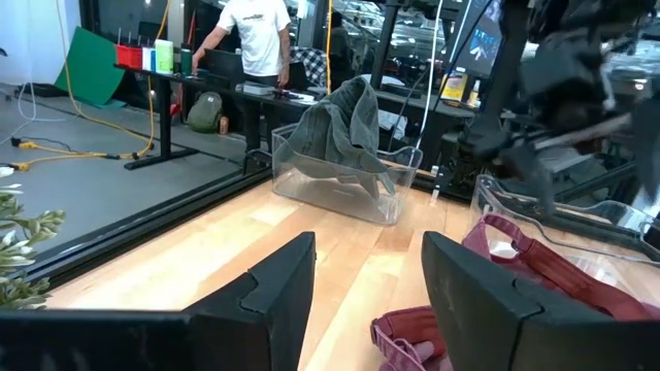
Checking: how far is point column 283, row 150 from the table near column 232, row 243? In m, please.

about 0.200 m

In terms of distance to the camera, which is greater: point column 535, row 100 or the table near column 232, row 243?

the table near column 232, row 243

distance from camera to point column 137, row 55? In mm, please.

about 2499 mm

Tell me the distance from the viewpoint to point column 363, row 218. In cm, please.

about 57.5 cm

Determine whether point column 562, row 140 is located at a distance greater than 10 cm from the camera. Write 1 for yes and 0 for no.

1

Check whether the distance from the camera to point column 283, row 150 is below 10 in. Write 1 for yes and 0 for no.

0

